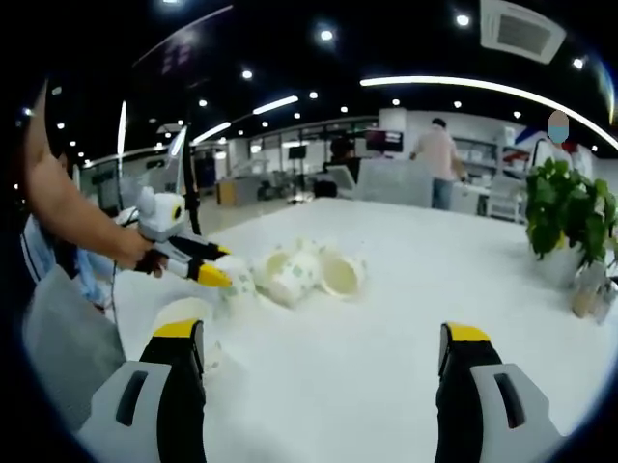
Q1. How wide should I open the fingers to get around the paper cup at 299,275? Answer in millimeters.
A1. 57mm.

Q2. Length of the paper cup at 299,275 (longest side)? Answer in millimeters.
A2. 101mm.

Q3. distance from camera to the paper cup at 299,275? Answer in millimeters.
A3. 320mm.

